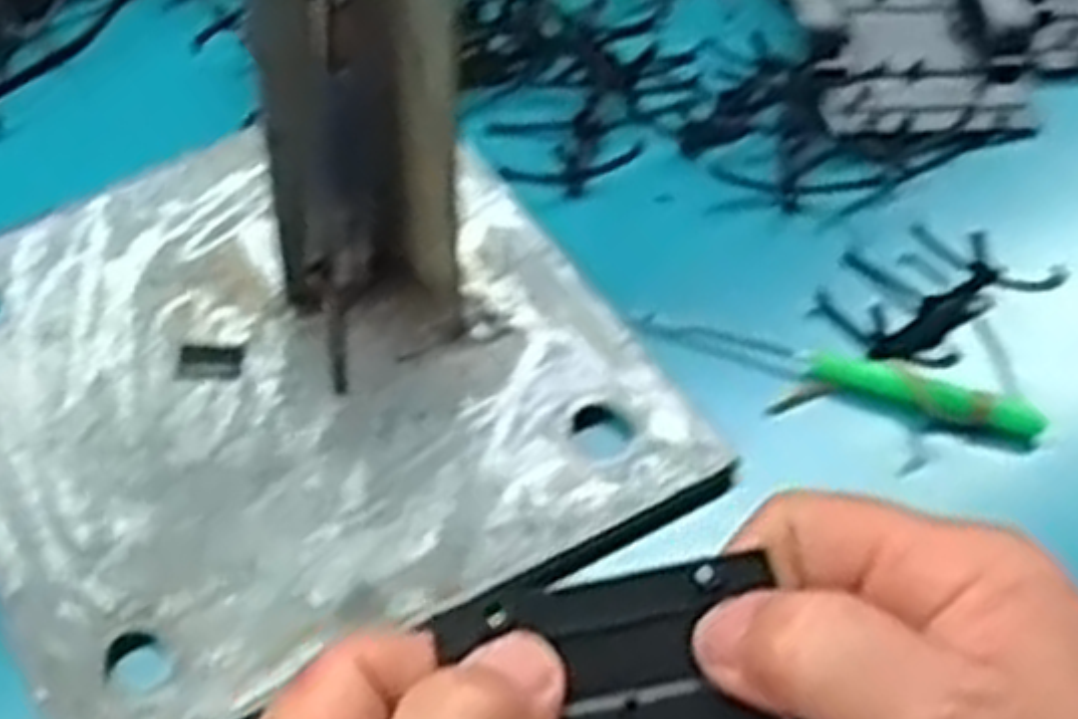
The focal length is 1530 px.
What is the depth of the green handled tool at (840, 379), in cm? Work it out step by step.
Edges: (633, 316), (1042, 439)
Real span parallel to the image plane ≈ 12.4 cm
Apparent span = sqrt((1042 - 633)^2 + (439 - 316)^2) = 427 px
Depth = focal length * real span / apparent span = 1530 * 12.4 / 427 = 44.4 cm
